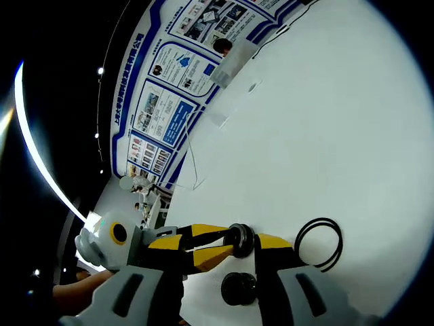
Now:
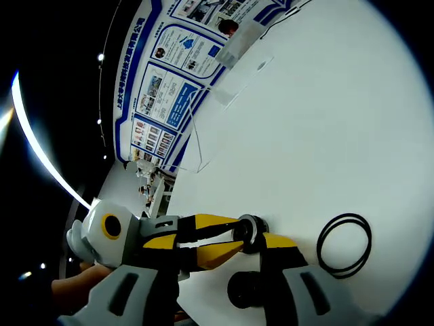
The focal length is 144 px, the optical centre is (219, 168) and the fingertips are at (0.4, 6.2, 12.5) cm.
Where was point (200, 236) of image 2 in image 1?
[196, 244]
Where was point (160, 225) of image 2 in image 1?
[160, 234]
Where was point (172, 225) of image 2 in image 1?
[171, 234]
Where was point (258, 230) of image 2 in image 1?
[245, 235]
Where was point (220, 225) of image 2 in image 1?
[213, 232]
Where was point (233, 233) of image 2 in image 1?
[224, 240]
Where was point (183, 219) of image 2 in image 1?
[181, 229]
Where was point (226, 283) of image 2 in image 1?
[219, 284]
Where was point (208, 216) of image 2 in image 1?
[203, 225]
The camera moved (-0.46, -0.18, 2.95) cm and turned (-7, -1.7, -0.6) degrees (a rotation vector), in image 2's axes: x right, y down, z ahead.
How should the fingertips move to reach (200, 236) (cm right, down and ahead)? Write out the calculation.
Match in image 1: (196, 244)
Lens distortion: too large to triangulate
Estimated depth: about 15.0 cm
Right of the camera: about -2.2 cm
Down from the camera: about 7.8 cm
Offset = (right, down, depth) - fingertips = (-2.2, 7.8, 15.0) - (0.4, 6.2, 12.5) = (-2.6, 1.6, 2.5) cm
Would the fingertips close on that exact spot? no
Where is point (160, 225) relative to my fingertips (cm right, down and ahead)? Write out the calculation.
Match in image 1: (160, 234)
Lens distortion: too large to triangulate
Estimated depth: about 16.1 cm
Right of the camera: about -7.5 cm
Down from the camera: about 7.2 cm
Offset = (right, down, depth) - fingertips = (-7.5, 7.2, 16.1) - (0.4, 6.2, 12.5) = (-7.9, 1.0, 3.6) cm
Would the fingertips close on that exact spot? no
